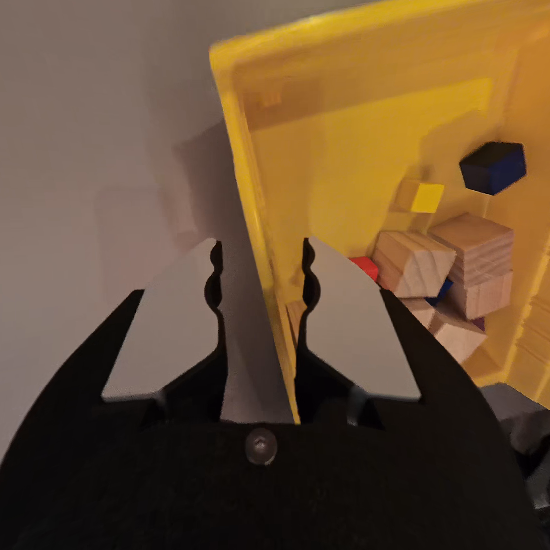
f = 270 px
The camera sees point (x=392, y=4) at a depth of 7.2 centimetres.
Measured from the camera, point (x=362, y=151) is 18.9 centimetres away.
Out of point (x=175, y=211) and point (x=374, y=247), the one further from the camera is point (x=374, y=247).
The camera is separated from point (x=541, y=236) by 20.0 centimetres.
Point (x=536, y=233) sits 20.3 centimetres from the camera.
